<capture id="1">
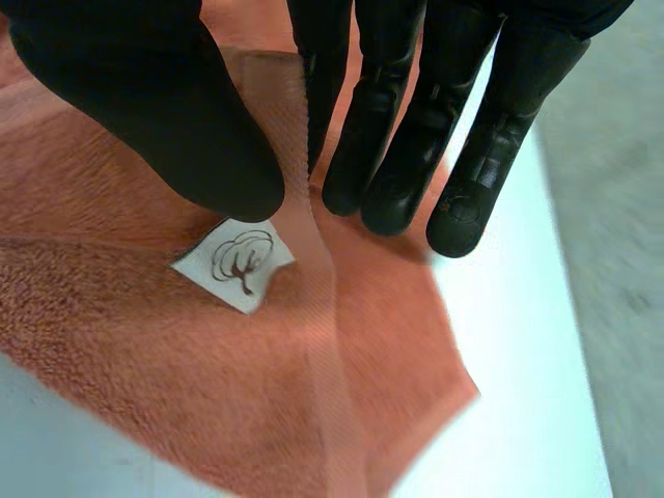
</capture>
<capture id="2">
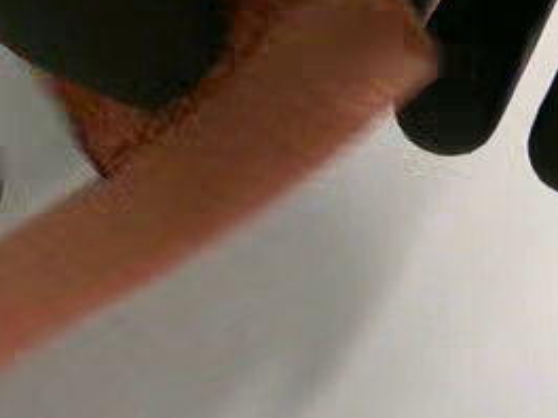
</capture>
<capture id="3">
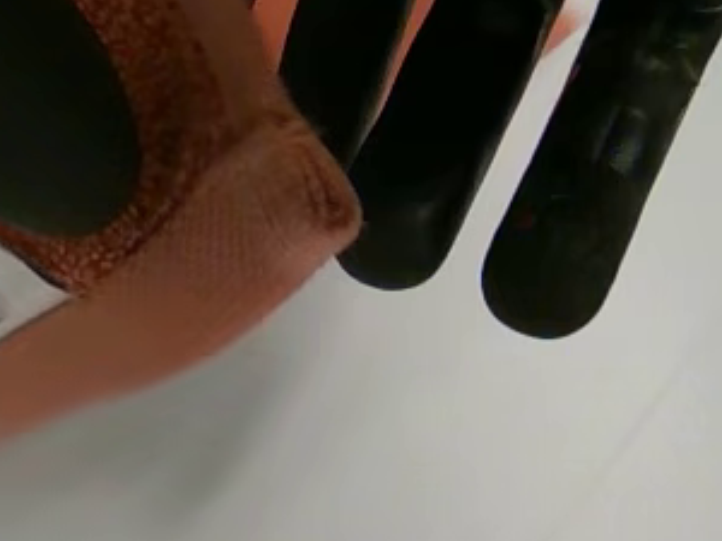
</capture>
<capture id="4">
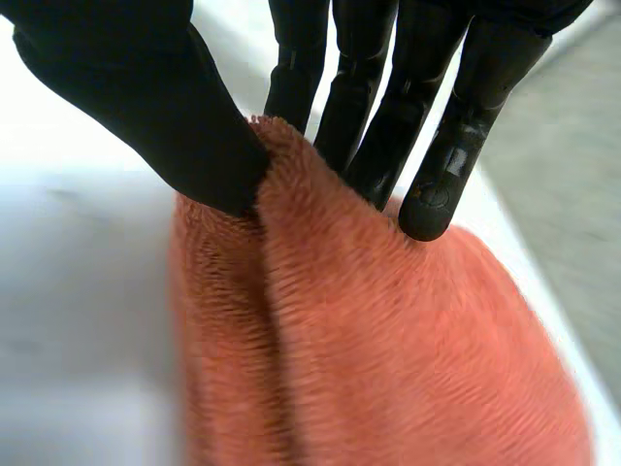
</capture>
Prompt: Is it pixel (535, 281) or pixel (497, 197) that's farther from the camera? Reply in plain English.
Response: Of pixel (535, 281) and pixel (497, 197), the one farther from the camera is pixel (497, 197).

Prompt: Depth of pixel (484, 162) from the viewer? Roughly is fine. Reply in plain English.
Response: The depth of pixel (484, 162) is 783 mm.

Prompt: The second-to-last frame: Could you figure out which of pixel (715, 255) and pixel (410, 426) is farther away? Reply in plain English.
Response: Depth comparison of pixel (715, 255) and pixel (410, 426): the farther is pixel (715, 255).

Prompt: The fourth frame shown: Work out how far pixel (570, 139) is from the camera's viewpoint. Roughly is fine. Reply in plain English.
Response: Measured from the camera, pixel (570, 139) is 670 mm away.

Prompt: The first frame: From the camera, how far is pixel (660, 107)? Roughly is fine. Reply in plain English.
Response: The range from the camera to pixel (660, 107) is 506 mm.

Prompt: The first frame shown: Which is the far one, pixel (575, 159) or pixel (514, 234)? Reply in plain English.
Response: Of the two, pixel (575, 159) and pixel (514, 234), the farther is pixel (575, 159).

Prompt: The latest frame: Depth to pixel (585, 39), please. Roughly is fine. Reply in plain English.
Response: From the look of it, pixel (585, 39) is 706 mm from the camera.

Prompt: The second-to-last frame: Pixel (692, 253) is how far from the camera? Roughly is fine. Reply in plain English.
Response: The distance between the lens and pixel (692, 253) is 391 mm.

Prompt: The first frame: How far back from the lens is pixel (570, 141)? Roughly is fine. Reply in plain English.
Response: The estimated depth of pixel (570, 141) from the camera is 579 mm.

